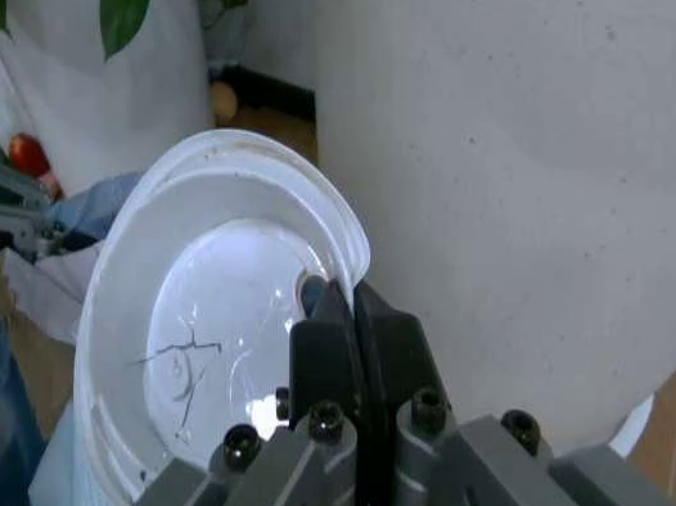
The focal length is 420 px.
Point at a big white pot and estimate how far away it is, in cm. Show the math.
Pixel: (108, 116)
Opposite edges: (23, 98), (201, 36)
Apparent span = √((201 - 23)² + (98 - 36)²) = 188 px
Physical span ≈ 32.1 cm
Depth = focal length · physical span / apparent span = 420 · 32.1 / 188 = 71.7 cm
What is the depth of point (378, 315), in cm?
12.6
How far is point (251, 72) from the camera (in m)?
1.088
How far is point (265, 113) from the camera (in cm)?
109.5
